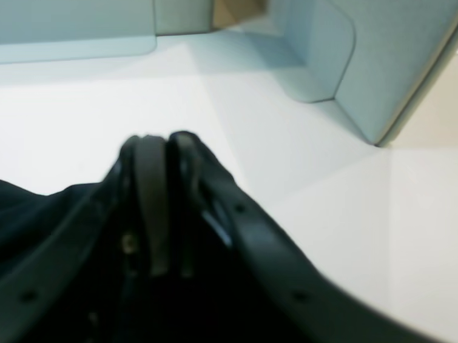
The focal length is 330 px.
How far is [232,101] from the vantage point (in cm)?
48.1

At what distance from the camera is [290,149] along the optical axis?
43.5cm

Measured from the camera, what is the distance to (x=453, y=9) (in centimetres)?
31.6

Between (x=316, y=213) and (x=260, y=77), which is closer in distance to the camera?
(x=316, y=213)

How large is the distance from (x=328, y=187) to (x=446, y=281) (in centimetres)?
13.6

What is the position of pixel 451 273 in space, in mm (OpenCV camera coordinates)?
(207, 98, 355)

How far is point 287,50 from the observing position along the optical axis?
56.4cm

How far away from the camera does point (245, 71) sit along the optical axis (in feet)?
1.73

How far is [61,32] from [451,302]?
24.03 inches

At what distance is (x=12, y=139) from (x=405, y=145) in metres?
0.50

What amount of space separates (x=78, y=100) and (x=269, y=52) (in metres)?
0.31

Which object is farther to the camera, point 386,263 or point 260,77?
point 260,77

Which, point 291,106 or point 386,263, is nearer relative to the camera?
point 386,263

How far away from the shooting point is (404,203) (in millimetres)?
403

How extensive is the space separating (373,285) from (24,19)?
23.13 inches

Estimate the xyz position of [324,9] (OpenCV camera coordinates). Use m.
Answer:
(0.121, -0.213, 0.472)

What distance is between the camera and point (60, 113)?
42.1cm

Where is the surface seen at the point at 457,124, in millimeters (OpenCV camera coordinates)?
(300, -63, 507)

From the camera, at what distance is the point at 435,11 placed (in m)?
0.33

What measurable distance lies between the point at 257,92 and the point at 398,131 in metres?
0.18

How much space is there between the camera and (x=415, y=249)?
14.45 inches
